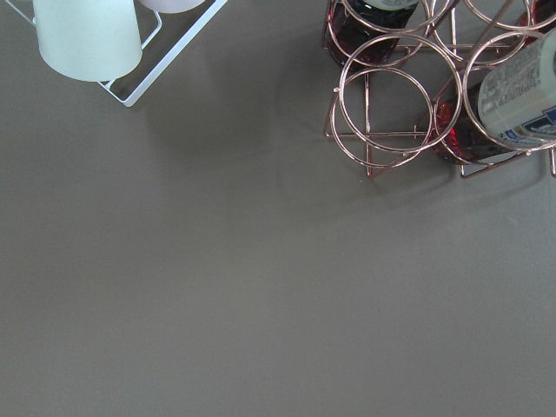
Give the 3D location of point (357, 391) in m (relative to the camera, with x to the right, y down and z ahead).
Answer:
(0.074, 0.169, 0.378)

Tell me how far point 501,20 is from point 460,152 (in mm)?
170

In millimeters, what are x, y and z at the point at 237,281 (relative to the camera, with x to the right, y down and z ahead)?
(-39, 69, 390)

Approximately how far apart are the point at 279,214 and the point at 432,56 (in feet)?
0.723

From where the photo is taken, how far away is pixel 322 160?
1.307 ft

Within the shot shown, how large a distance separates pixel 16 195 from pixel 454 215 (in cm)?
43.2

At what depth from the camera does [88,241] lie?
1.300 feet

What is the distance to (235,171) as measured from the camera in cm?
39.9

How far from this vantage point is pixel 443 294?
384mm

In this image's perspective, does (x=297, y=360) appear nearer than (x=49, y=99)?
Yes

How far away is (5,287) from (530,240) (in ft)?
1.677

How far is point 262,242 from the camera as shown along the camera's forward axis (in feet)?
1.288

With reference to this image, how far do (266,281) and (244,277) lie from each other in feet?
0.070

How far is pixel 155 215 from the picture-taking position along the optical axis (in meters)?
0.397

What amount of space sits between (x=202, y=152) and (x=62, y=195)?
0.476ft

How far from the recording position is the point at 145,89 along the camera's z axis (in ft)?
1.334

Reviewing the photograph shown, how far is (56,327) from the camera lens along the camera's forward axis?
1.278ft

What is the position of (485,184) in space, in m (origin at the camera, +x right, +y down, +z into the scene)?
(0.201, -0.026, 0.393)

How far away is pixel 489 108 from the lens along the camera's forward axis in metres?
0.280
